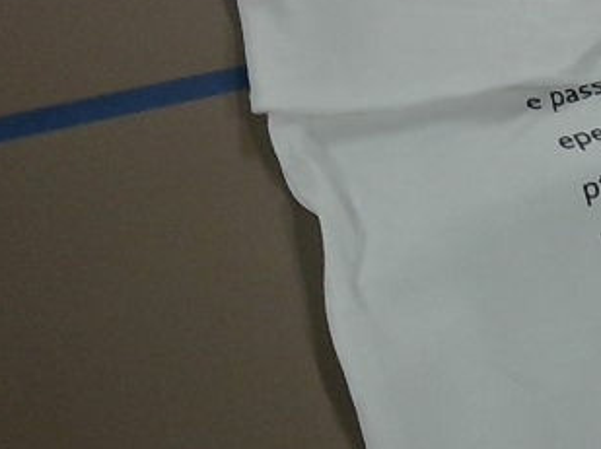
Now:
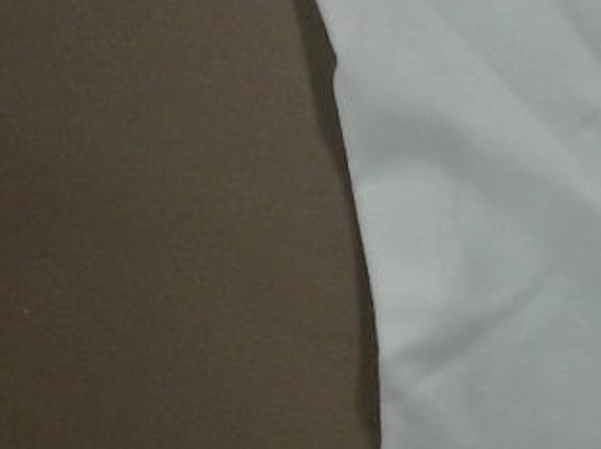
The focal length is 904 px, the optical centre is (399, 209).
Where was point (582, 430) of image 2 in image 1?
out of view
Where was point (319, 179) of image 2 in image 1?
out of view
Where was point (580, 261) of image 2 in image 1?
out of view
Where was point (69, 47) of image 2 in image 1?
out of view
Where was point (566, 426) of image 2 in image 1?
out of view
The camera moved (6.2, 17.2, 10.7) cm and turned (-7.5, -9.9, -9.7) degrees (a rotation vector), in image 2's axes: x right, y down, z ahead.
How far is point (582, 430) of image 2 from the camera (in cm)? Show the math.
Same point in image 1: out of view, so can't triangulate
Estimated depth ≈ 16.5 cm
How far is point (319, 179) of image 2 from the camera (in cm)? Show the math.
Same point in image 1: out of view, so can't triangulate
Estimated depth ≈ 17.3 cm
